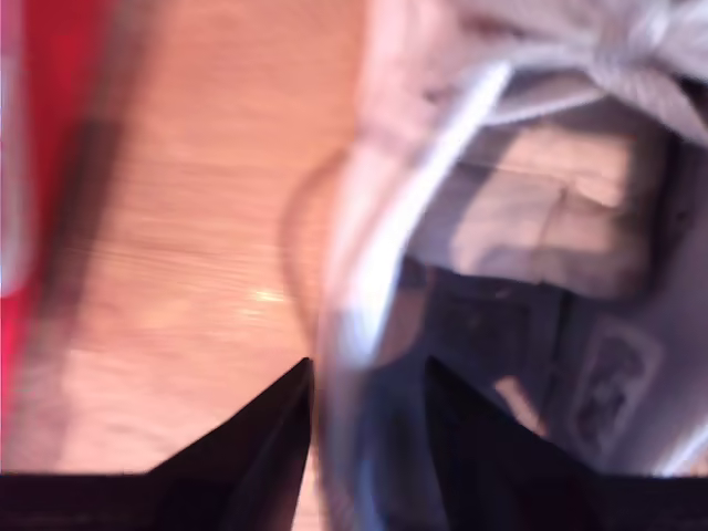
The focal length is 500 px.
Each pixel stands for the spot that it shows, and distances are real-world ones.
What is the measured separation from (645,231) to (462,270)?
5.5 centimetres

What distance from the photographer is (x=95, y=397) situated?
0.209 m

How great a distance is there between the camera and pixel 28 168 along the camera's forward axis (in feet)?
0.574

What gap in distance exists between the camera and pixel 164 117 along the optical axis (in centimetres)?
19.3

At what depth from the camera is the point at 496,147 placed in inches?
6.28

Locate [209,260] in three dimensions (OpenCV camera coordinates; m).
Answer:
(-0.059, -0.002, 0.196)

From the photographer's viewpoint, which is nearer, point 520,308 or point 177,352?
point 520,308

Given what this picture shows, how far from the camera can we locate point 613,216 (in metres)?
0.156

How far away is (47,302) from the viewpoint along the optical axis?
0.209 m

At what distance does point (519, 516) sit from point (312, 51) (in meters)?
0.162

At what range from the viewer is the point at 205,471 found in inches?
3.08

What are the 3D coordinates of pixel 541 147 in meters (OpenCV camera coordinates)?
(0.056, -0.037, 0.158)

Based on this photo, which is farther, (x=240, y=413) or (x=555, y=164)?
(x=555, y=164)

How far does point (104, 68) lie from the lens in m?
0.195

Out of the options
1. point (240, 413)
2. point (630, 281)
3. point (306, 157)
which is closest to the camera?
point (240, 413)

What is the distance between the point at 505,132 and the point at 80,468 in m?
0.216

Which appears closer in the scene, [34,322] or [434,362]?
[434,362]

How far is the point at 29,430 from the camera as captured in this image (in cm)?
21.6

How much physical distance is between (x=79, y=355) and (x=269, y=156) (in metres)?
0.115

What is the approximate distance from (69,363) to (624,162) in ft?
0.724

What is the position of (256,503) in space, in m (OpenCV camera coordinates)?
(-0.017, 0.040, 0.085)

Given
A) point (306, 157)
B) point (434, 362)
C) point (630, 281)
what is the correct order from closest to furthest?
1. point (434, 362)
2. point (630, 281)
3. point (306, 157)

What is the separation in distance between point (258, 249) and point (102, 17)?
0.104 m
